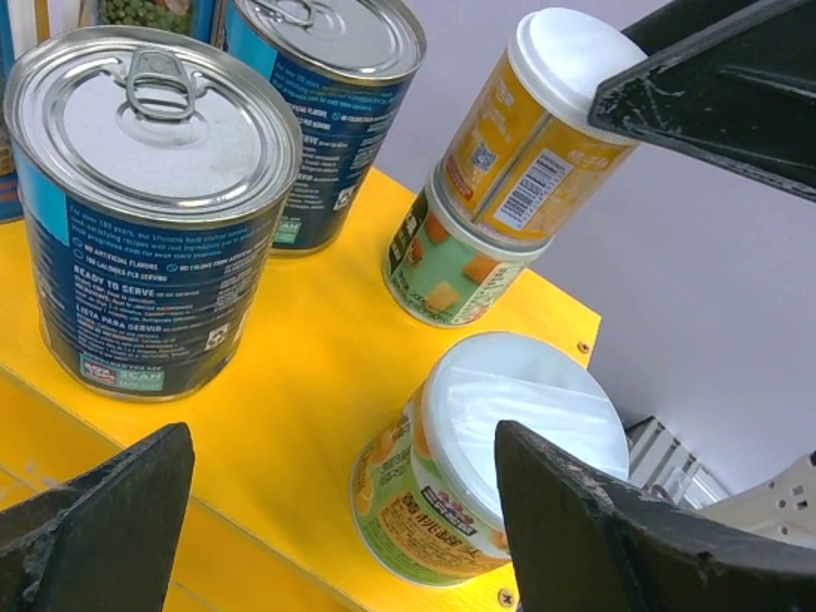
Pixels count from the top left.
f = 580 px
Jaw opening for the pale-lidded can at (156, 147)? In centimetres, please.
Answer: Approximately 8.1 centimetres
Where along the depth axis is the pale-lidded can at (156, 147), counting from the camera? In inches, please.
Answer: Approximately 6.8 inches
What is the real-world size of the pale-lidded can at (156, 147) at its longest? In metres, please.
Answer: Approximately 0.131 metres
